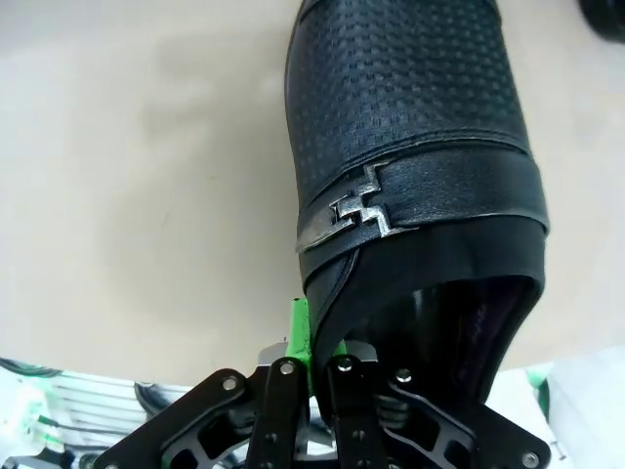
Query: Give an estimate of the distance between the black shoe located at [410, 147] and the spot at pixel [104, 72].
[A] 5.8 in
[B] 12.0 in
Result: A
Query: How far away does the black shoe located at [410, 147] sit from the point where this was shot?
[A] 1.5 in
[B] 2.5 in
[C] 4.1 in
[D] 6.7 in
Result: C
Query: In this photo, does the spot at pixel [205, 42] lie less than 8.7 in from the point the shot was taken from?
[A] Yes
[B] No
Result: A
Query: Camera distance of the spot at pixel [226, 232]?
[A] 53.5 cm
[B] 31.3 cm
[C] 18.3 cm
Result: C
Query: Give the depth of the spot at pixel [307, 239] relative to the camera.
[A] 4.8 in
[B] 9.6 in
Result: A
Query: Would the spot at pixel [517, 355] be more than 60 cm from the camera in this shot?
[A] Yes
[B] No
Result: B
